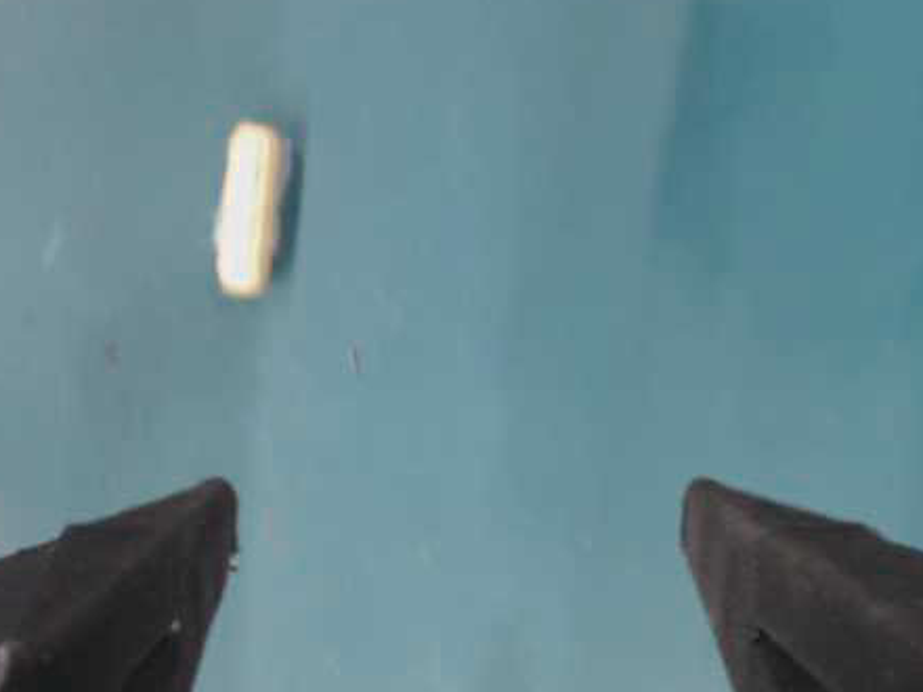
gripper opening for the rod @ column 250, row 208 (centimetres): 1.1
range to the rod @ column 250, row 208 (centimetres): 22.1
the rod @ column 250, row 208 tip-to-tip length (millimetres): 28
